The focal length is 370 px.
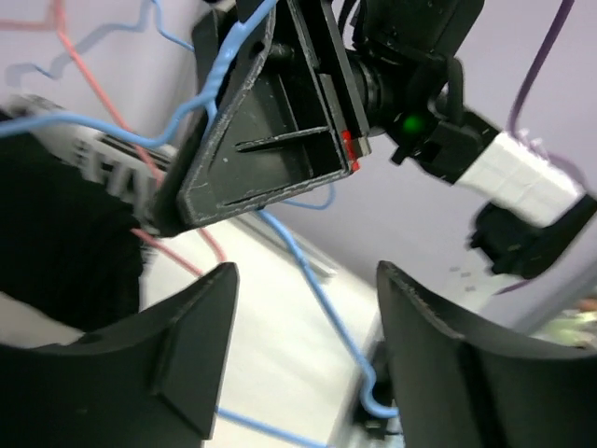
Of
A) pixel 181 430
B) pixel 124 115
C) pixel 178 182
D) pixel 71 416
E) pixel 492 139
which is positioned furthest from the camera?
pixel 124 115

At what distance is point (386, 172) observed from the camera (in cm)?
82.4

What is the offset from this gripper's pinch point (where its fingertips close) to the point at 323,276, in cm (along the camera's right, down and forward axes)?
(4.4, 9.9, 67.9)

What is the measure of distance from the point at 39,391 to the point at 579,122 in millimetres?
842

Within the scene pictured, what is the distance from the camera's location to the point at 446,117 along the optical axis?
9.97 inches

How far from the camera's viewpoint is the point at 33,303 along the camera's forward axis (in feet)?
1.148

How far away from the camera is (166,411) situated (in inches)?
3.11

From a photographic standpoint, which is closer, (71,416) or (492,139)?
(71,416)

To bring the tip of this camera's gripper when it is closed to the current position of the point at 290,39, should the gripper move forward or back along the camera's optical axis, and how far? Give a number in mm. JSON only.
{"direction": "forward", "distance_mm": 22}

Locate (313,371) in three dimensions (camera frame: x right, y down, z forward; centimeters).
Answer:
(1.8, 25.6, 63.1)

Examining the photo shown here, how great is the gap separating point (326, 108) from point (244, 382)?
0.502 m

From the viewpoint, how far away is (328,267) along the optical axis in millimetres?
829

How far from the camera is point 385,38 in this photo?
0.218 meters

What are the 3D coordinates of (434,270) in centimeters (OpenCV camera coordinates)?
(31.5, 11.0, 87.4)

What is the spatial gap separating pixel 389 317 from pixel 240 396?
48.6 centimetres

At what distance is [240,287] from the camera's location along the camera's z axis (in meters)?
0.709

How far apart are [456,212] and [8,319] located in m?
0.784

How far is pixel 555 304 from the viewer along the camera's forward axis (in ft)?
2.445

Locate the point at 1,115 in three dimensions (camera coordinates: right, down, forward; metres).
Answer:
(-0.291, -0.105, 0.347)

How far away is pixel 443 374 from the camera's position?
0.076 m

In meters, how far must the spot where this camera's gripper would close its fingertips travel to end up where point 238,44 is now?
0.105

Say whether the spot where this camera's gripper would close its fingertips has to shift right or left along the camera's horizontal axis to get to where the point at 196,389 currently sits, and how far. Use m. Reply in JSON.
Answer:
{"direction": "left", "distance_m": 0.030}

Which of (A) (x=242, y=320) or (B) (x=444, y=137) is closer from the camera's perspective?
(B) (x=444, y=137)

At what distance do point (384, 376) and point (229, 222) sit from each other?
1.520 ft

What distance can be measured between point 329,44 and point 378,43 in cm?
6.0

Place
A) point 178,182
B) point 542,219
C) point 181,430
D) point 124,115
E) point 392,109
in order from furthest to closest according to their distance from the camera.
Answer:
point 124,115 > point 542,219 > point 392,109 > point 178,182 > point 181,430

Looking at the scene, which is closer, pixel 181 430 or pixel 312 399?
pixel 181 430
